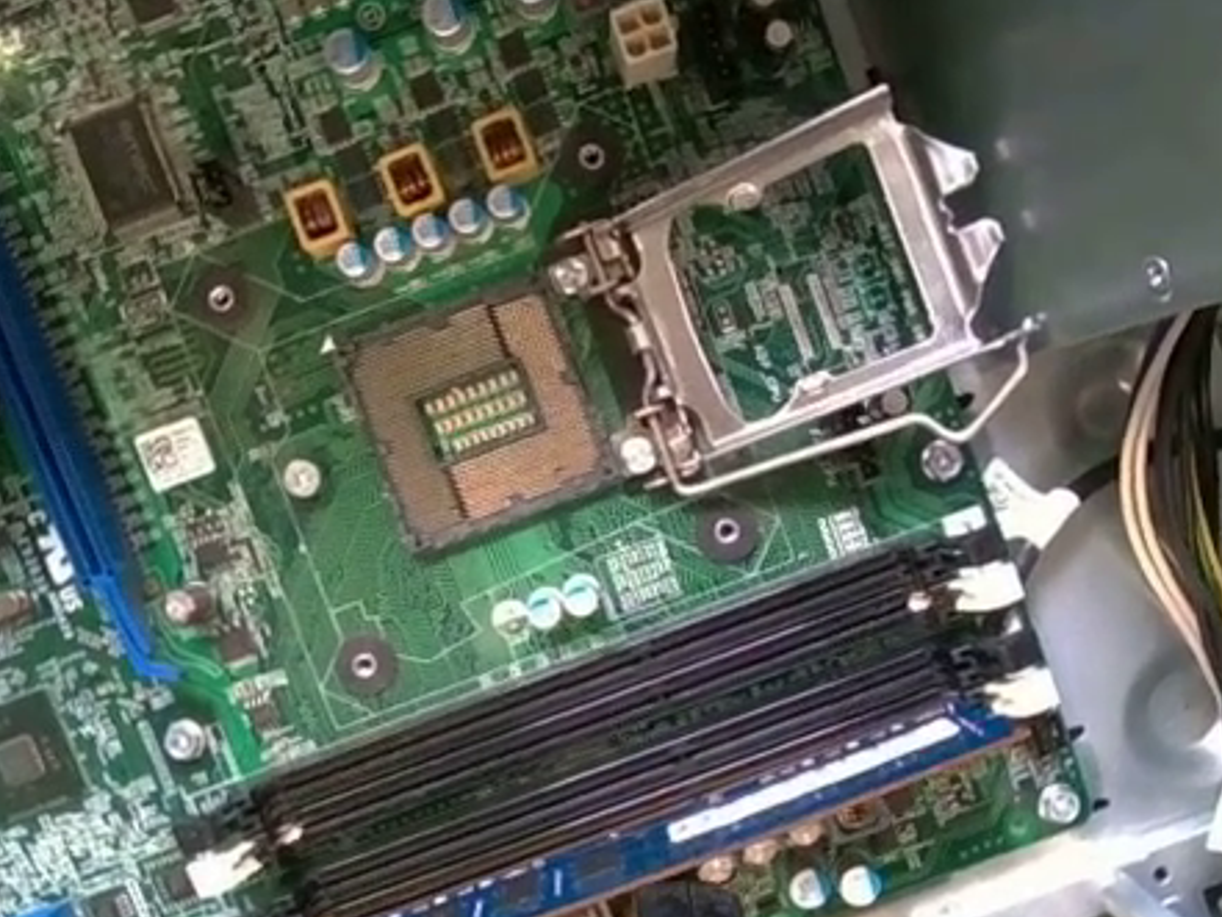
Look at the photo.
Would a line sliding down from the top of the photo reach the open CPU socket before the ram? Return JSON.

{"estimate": "yes"}

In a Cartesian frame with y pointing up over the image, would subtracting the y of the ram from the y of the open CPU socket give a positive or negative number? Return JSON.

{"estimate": "positive"}

